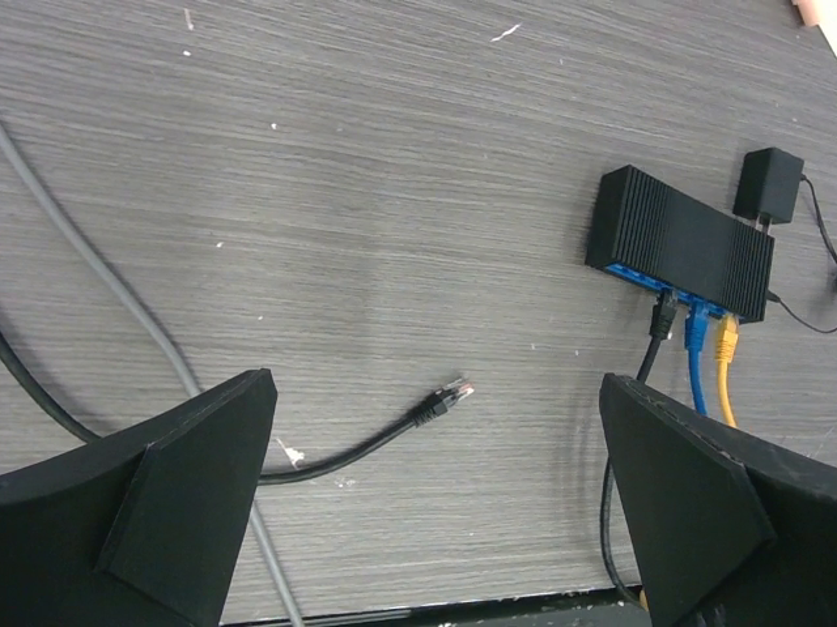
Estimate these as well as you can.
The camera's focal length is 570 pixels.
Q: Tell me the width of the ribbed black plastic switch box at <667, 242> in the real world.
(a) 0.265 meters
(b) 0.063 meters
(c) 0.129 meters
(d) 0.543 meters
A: (b)
